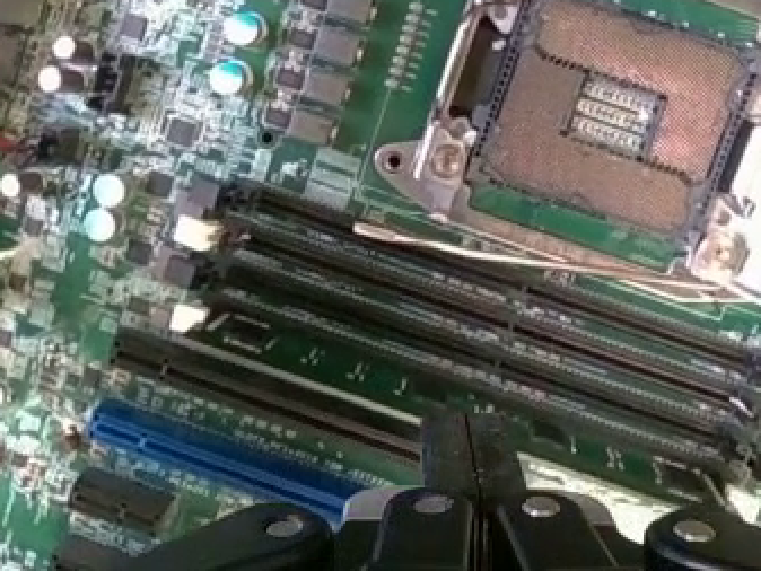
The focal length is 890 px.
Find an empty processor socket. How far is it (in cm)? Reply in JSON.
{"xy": [615, 111], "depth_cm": 21.7}
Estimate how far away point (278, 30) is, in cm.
22.0
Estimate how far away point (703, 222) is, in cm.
21.6
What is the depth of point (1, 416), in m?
0.238
